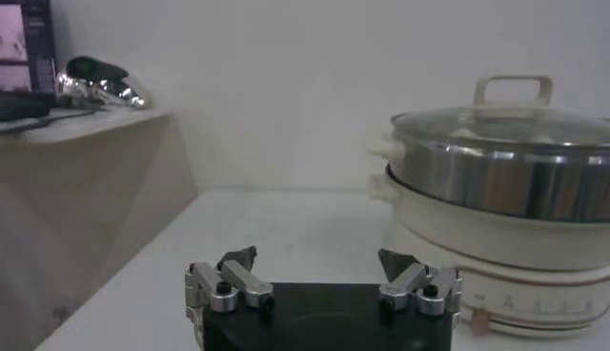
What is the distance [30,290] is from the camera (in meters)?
0.99

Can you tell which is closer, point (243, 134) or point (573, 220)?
point (573, 220)

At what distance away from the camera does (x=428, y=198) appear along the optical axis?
35.3 centimetres

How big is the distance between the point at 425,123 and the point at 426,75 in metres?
0.39

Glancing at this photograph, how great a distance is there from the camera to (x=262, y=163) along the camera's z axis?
80.2 centimetres

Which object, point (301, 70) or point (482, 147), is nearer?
point (482, 147)

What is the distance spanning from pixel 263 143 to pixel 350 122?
0.22m

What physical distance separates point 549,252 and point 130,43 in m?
0.88

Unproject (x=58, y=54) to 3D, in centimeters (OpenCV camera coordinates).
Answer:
(-60.6, -29.8, 75.9)

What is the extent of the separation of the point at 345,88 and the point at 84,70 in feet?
1.91

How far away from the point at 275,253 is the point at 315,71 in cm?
42.7

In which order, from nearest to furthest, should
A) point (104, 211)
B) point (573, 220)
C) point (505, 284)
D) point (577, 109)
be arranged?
point (573, 220) → point (505, 284) → point (577, 109) → point (104, 211)

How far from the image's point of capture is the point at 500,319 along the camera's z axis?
1.074 feet

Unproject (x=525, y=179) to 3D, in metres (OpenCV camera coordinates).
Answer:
(0.197, 0.003, 0.279)

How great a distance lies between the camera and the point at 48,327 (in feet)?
3.41

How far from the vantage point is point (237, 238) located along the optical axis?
1.882 feet

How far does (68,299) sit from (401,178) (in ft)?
3.74

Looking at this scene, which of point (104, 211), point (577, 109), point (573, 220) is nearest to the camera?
point (573, 220)

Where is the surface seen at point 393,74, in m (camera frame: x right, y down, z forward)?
(0.197, -0.231, 0.710)

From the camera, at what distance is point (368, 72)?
71.3cm

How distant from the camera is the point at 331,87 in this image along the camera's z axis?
0.73 metres

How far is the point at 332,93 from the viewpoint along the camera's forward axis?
0.73 m

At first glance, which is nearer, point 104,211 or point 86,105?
point 86,105
